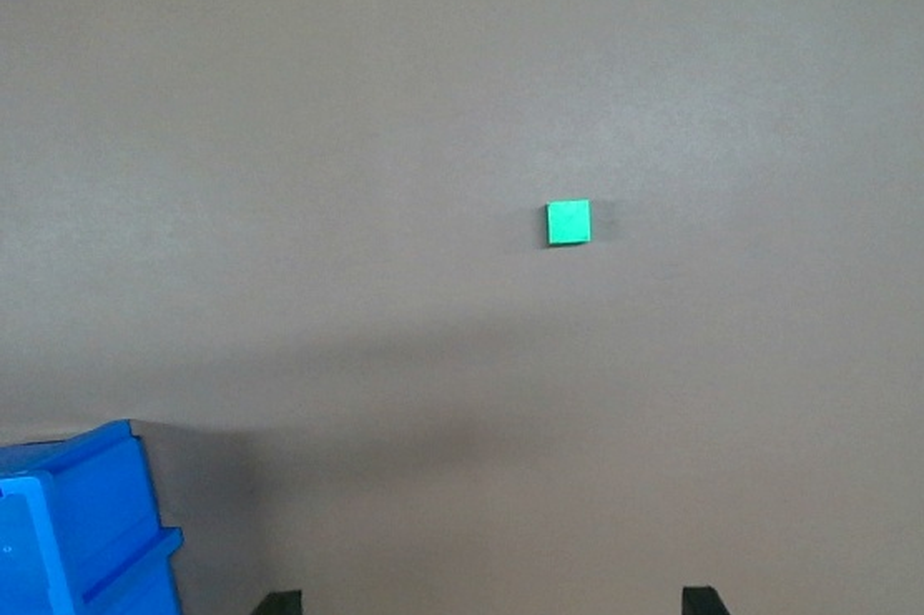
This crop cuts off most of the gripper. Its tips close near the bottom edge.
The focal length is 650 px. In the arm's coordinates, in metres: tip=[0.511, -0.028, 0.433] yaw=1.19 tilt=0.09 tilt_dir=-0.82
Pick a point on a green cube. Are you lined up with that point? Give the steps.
Green cube: at (567, 215)
Going straight down, the gripper lands at: (538, 336)
Gap right in the picture: about 0.027 m
Gap up in the picture: about 0.108 m
Picture right, in the arm's axes = (cos(yaw), sin(yaw)) = (cos(1.19), sin(1.19)) = (0.372, 0.928)
Picture up, in the arm's axes = (-sin(yaw), cos(yaw)) = (-0.928, 0.372)
Move = gap right * picture right + gap up * picture up = 0.027 * (0.372, 0.928) + 0.108 * (-0.928, 0.372) = (-0.090, 0.065) m
Goal = tip + move = (0.511, -0.028) + (-0.090, 0.065) = (0.421, 0.037) m
Length of the move = sqrt((-0.090)^2 + 0.065^2) = 0.111 m
Lined up (within 0.02 m)? 0.111 >= 0.02, so no
